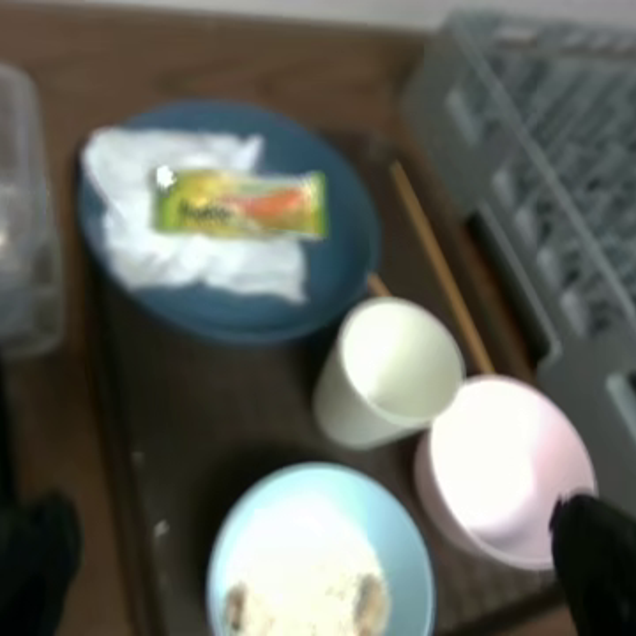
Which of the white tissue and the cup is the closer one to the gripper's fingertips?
The cup.
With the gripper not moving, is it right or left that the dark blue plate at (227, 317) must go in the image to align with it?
Right.
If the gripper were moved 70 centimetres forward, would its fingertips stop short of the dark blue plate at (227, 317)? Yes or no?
No.
